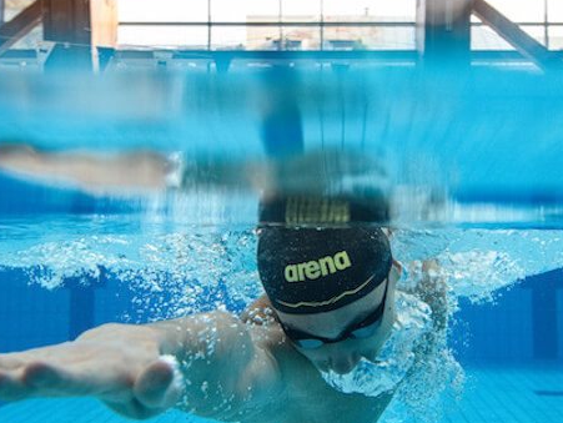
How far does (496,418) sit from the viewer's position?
9.75m

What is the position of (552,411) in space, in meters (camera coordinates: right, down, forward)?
(4.27, 3.15, 10.10)

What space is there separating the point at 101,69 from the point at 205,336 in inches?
57.8

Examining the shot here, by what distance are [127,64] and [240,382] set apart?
1560 mm

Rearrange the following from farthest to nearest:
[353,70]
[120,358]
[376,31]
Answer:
[376,31], [353,70], [120,358]

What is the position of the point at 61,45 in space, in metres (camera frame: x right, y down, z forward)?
(-1.04, -0.79, 3.07)

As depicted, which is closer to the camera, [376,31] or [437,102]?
[437,102]

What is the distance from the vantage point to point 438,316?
181 inches

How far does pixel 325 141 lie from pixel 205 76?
753mm

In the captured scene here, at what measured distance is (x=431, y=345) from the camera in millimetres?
4615

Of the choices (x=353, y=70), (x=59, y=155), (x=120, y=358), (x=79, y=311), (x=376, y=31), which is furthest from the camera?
(x=79, y=311)

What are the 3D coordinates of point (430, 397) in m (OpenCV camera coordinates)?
(1.31, 1.64, 5.65)

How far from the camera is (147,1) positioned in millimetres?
11041

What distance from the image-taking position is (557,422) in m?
9.47

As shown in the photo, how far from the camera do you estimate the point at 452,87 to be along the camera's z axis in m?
3.07

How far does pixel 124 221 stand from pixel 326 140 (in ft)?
7.59

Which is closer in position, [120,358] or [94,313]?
[120,358]

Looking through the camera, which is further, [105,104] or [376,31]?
[376,31]

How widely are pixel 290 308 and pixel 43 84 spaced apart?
62.6 inches

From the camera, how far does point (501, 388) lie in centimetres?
1191

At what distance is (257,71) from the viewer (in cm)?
299

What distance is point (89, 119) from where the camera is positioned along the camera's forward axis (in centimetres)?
333

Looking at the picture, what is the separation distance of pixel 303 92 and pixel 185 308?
1110 centimetres
